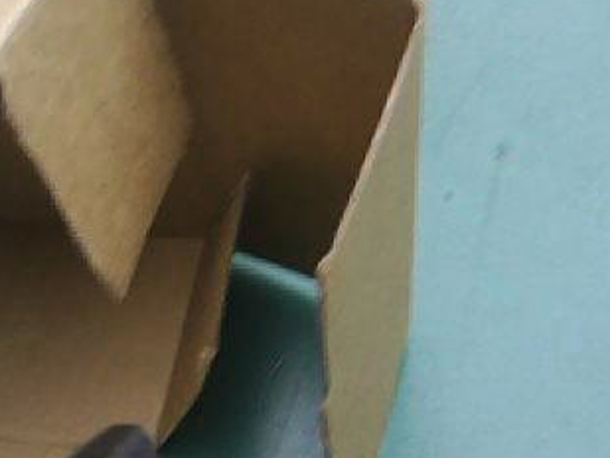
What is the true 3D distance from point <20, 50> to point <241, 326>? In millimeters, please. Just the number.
189

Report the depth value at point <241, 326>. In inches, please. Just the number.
17.3

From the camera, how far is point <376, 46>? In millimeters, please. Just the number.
309

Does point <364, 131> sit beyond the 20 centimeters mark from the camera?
Yes.

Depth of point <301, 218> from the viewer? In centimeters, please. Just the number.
40.8

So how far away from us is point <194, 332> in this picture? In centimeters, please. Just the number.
40.3

